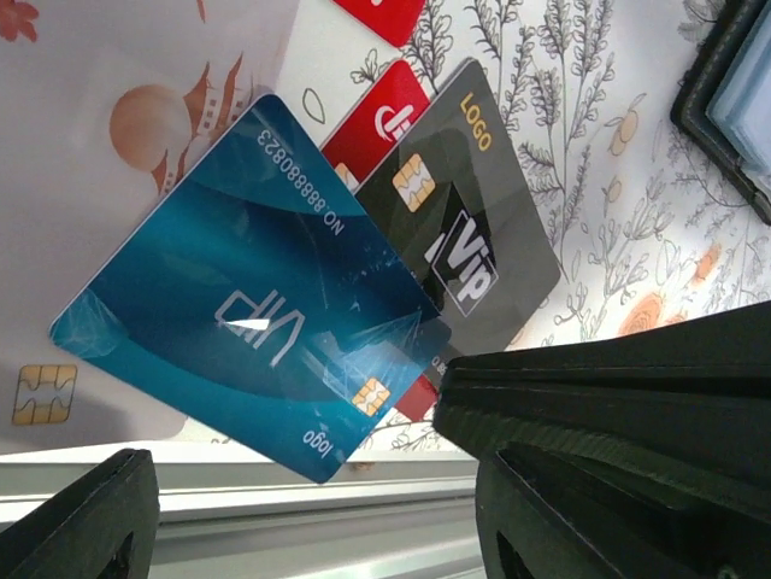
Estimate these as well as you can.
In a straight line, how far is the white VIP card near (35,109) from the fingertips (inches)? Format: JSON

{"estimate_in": 2.9}

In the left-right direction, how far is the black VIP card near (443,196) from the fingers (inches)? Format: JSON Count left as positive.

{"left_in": -1.1}

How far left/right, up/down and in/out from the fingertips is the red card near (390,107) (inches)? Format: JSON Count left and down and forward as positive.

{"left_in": -0.5, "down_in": -2.4, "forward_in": 1.4}

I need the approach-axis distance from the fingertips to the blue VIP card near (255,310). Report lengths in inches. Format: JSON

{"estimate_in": 0.7}

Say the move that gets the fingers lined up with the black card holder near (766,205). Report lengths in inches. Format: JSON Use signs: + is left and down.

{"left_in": -8.1, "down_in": -0.2}

